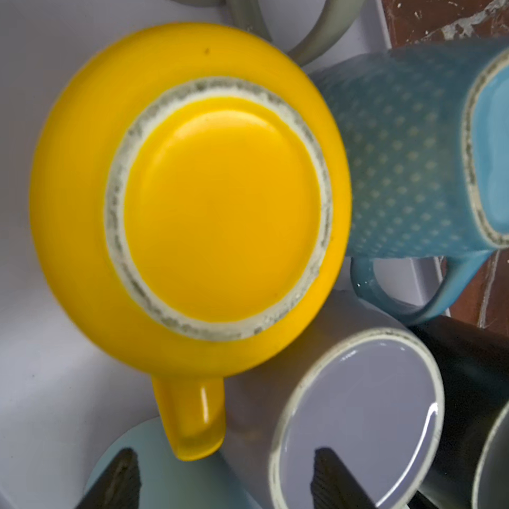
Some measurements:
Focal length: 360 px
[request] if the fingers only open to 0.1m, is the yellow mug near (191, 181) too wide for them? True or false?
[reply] False.
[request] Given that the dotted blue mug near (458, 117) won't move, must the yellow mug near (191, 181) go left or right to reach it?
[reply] Right.
